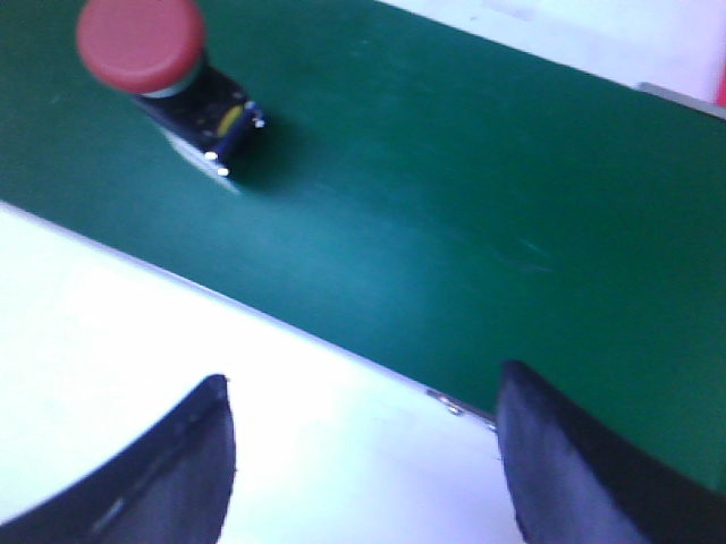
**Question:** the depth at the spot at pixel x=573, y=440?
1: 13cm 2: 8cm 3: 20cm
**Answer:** 2

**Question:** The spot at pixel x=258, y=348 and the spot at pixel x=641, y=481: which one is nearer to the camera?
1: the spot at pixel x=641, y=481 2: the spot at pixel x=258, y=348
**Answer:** 1

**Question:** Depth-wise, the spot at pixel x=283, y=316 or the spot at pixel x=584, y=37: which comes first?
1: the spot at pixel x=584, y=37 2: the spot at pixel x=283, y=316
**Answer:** 2

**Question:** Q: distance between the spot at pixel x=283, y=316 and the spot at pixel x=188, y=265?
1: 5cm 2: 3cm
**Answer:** 1

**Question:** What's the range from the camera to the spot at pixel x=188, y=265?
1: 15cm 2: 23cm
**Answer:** 2

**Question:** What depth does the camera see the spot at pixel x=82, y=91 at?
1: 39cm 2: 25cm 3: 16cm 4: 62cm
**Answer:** 2

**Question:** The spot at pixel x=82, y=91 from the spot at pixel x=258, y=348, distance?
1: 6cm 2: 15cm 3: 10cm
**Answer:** 2

